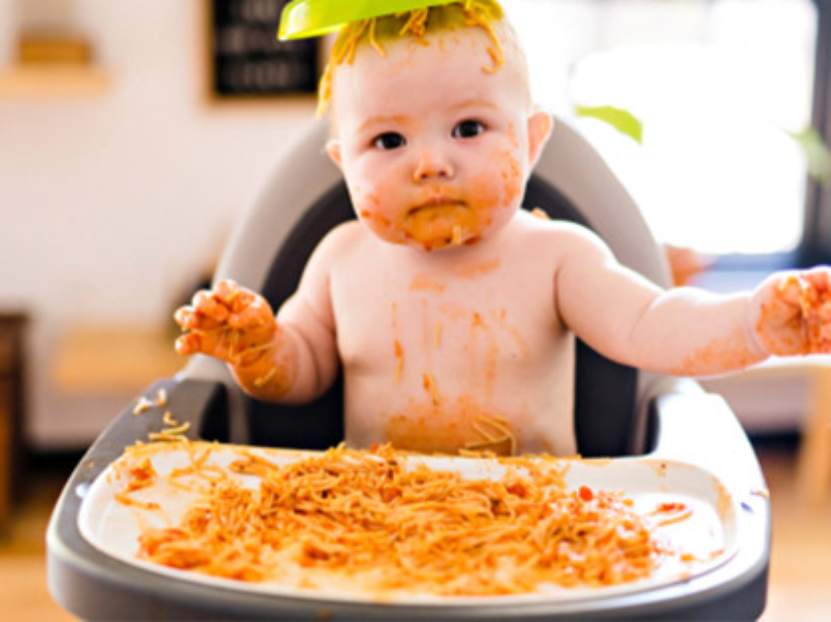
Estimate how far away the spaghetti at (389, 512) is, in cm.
72.4
